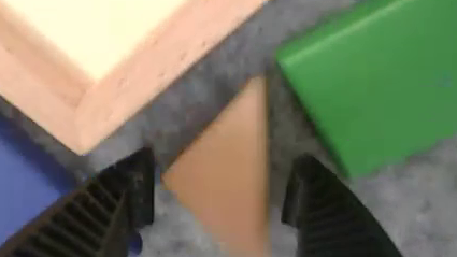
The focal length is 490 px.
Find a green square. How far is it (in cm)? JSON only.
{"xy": [391, 82], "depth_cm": 9.6}
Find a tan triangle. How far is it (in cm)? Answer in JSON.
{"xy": [226, 174], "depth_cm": 10.7}
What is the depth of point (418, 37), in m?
0.092
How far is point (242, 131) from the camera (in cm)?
10.1
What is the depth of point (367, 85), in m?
0.097
